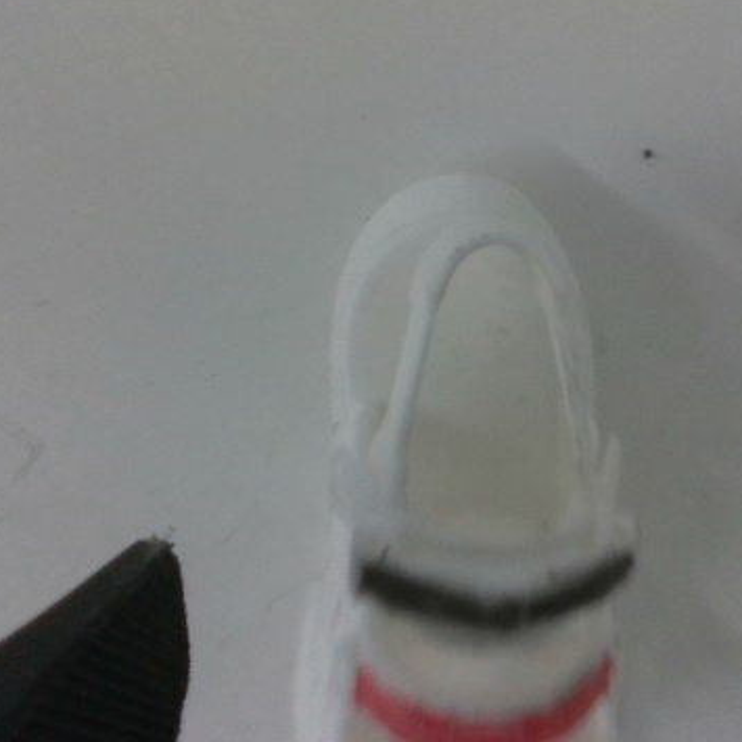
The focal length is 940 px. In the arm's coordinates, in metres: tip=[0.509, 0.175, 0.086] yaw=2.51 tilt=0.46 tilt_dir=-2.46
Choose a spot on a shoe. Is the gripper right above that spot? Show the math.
Shoe: pixel (473, 511)
Going straight down, the gripper lands at: (419, 575)
Error right in the image ≈ 0.012 m
Error up in the image ≈ 0.011 m
Image right, in the arm's axes = (cos(yaw), sin(yaw)) = (cos(2.51), sin(2.51)) = (-0.807, 0.590)
Image up, in the arm's axes = (-sin(yaw), cos(yaw)) = (-0.590, -0.807)
Move = error right · image right + error up · image up = 0.012 · (-0.807, 0.590) + 0.011 · (-0.590, -0.807) = (-0.016, -0.002) m
Target = tip + move = (0.509, 0.175) + (-0.016, -0.002) = (0.493, 0.173) m
Length of the move = √((-0.016)² + (-0.002)²) = 0.016 m
Lined up (within 0.02 m)? 0.016 < 0.02, so yes
